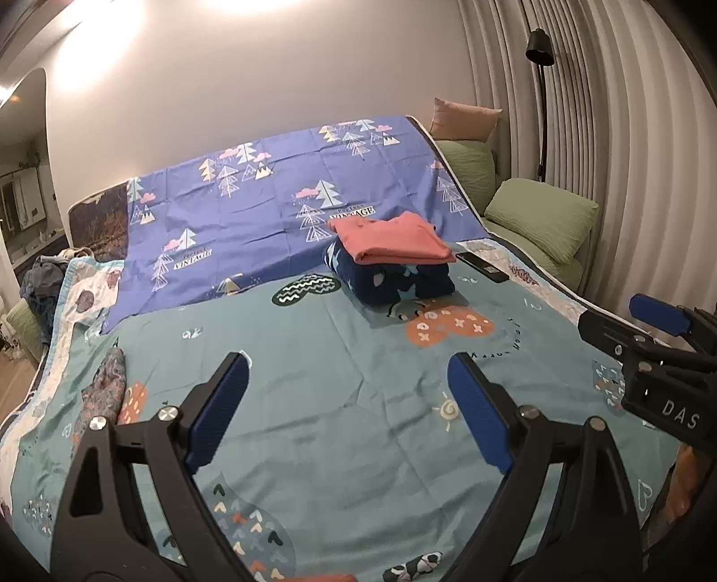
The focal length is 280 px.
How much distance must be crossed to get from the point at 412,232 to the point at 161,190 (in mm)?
1137

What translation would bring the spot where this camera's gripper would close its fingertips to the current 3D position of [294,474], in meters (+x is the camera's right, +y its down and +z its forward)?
(-0.053, 0.158, 0.098)

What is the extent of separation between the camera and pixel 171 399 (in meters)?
0.327

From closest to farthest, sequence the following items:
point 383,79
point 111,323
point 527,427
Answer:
point 527,427 → point 111,323 → point 383,79

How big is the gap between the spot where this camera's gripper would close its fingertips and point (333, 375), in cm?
23.8

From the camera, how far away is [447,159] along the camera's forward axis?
3.792ft

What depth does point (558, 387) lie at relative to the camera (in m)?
0.272

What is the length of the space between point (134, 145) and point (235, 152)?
1.993ft

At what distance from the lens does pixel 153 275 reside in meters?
0.826

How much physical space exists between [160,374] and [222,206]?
2.601 feet

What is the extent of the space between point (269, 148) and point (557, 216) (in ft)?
4.058

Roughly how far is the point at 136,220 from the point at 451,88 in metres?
1.787

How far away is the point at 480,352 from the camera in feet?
1.152

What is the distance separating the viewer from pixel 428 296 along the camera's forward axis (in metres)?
0.482

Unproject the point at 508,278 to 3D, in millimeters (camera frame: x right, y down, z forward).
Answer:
(412, -15, 621)

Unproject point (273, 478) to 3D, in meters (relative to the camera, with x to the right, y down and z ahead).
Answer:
(-0.075, 0.198, 0.224)

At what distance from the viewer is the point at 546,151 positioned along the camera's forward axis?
3.120 feet

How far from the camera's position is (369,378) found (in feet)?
1.109

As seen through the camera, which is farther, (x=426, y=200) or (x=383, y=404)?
(x=426, y=200)

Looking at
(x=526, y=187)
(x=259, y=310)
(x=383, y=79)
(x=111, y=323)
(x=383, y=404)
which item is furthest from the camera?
(x=383, y=79)

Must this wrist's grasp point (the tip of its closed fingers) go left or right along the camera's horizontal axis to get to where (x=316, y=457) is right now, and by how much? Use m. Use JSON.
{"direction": "left", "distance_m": 0.031}

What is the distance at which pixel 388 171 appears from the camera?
3.551ft

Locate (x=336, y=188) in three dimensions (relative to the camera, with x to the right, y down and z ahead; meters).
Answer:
(-0.040, -0.370, 1.028)

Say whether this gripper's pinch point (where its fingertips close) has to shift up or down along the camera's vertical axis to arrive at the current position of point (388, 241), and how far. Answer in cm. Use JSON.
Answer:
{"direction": "up", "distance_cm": 10.6}

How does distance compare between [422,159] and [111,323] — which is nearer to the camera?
[111,323]

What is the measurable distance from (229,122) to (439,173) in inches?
39.87
